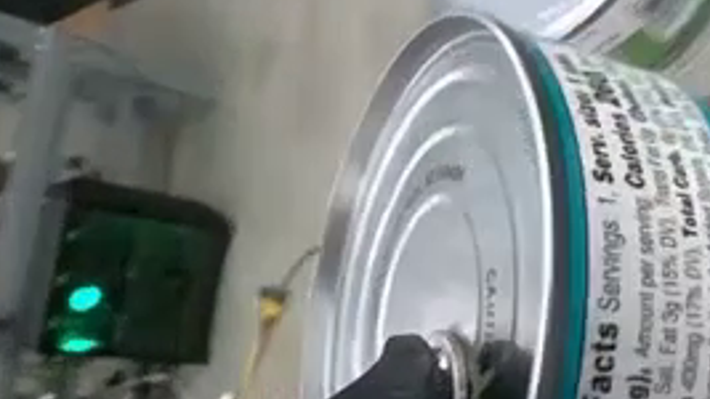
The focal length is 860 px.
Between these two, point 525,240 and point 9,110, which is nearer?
point 525,240

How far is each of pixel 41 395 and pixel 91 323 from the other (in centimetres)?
39.8

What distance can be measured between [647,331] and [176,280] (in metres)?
3.060

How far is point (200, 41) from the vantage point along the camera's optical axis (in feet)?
11.676

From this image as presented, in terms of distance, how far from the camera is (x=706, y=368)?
0.087 m

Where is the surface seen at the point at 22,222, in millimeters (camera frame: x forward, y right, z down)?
(2924, -1011, 75)

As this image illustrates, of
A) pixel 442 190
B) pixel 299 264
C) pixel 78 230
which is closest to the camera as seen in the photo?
pixel 442 190

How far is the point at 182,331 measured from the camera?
307.7cm

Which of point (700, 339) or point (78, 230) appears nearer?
point (700, 339)

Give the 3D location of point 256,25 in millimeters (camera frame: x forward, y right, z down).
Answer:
(3166, -326, -608)

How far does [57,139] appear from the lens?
3.065 metres

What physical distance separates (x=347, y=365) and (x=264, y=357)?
2606 millimetres

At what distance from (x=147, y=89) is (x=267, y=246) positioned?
1.032 meters

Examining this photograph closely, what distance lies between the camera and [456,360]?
103 millimetres

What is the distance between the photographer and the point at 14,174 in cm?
295.4

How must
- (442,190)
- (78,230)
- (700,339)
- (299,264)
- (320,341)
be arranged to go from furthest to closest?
(78,230) > (299,264) > (320,341) > (442,190) > (700,339)

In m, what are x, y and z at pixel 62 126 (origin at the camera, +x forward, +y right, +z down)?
(3.121, -0.951, -0.240)

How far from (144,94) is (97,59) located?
253mm

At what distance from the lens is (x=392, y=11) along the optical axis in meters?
2.456

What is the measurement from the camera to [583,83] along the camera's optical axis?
9.7 cm

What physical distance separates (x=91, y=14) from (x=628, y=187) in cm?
484.4

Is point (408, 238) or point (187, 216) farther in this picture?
point (187, 216)

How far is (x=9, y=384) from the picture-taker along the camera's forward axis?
2.995 m
